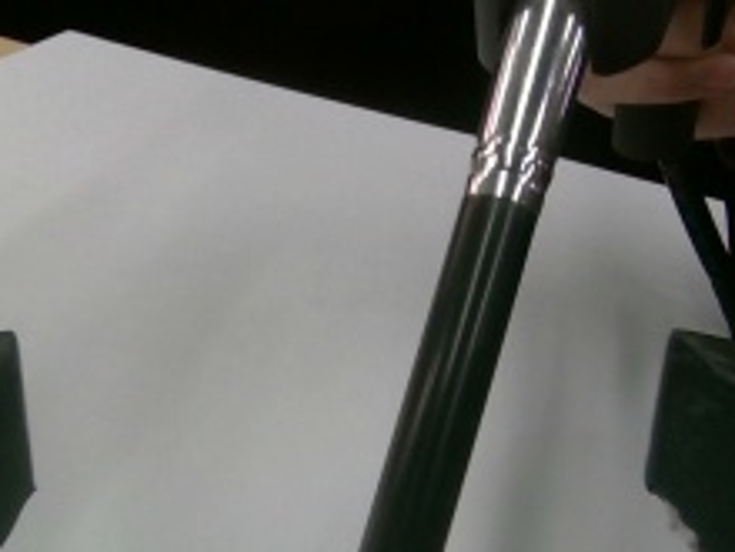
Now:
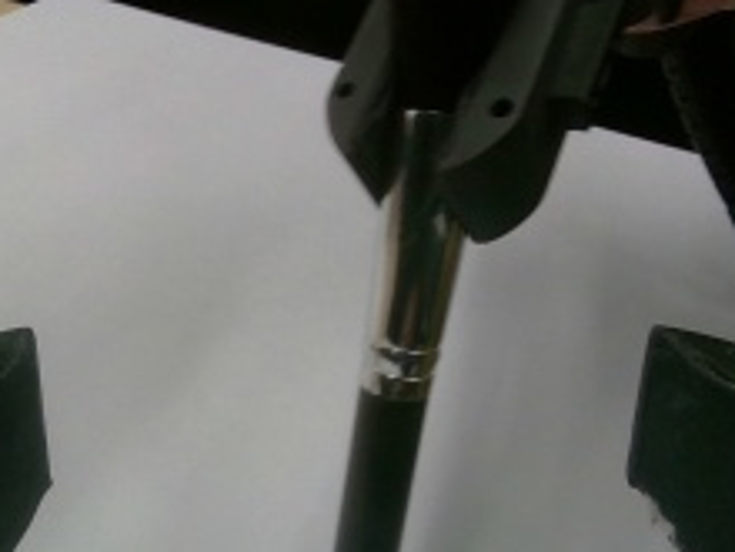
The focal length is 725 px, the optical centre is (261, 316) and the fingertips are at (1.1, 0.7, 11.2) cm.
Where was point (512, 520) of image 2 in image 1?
[519, 525]
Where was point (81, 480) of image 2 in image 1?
[69, 487]
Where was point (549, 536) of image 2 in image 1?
[557, 541]
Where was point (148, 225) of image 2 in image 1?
[148, 251]
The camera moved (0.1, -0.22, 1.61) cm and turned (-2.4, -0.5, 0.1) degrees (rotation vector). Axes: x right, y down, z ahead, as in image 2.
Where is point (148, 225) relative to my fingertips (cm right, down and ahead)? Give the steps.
In image 1: (148, 251)
Lens distortion: small
Corrected for the turn = (148, 251) rotated by (2.4, 0.5, -0.1) degrees = (154, 221)
Disparity in x = 154 - 148 = 6 px, too small to triangulate
Depth: about 33.0 cm
Right of the camera = (x - centre x) * depth / focal length = (148 - 261) * 33.0 / 725 = -5.1 cm
Down from the camera = (y - centre y) * depth / focal length = (225 - 316) * 33.0 / 725 = -4.1 cm
From the fingertips = (right, down, depth) - fingertips = (-5.1, -4.1, 33.0) - (1.1, 0.7, 11.2) = (-6.2, -4.8, 21.8) cm
If I closed now, would that point be between the fingertips? no
